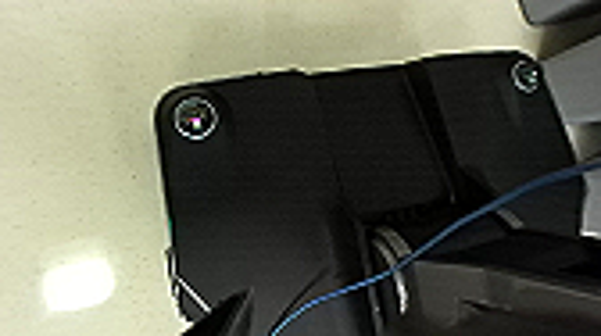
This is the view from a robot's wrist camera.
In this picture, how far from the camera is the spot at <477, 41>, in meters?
Somewhere near 0.90m.

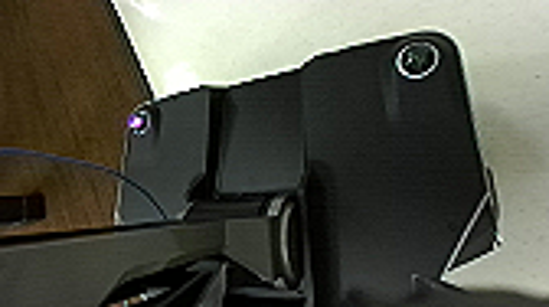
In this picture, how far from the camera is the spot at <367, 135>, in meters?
Somewhere near 0.42m.

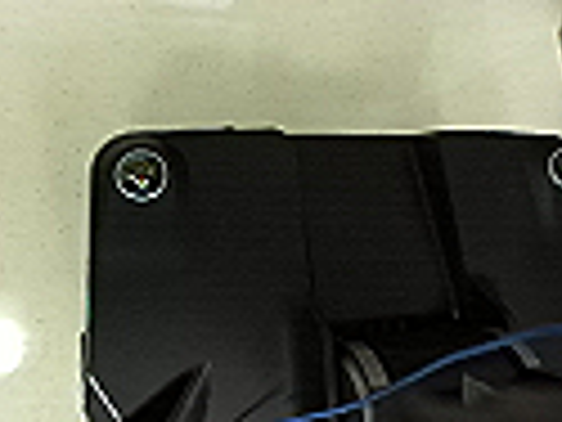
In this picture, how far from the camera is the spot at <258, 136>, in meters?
Somewhere near 0.47m.

